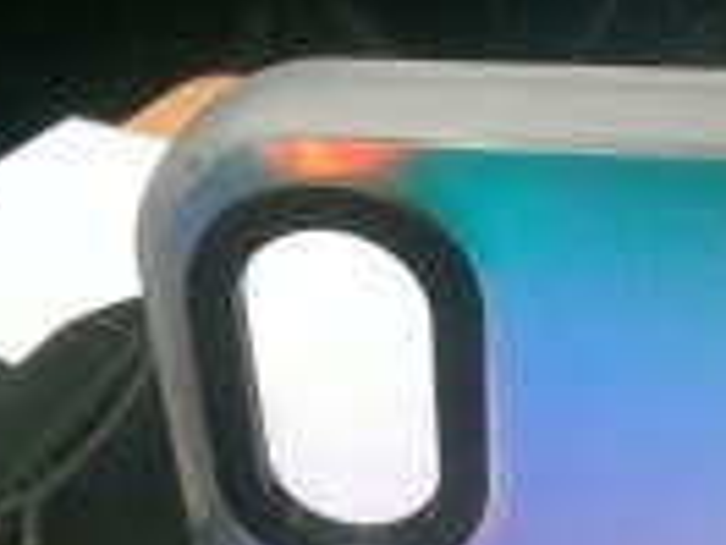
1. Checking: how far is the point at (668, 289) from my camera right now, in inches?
I'd say 2.6 inches.
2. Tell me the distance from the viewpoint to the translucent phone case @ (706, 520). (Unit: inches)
2.9 inches.
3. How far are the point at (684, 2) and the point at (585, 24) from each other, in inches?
About 7.1 inches, straight-line.
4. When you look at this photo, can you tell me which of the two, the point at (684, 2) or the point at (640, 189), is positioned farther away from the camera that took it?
The point at (684, 2) is more distant.
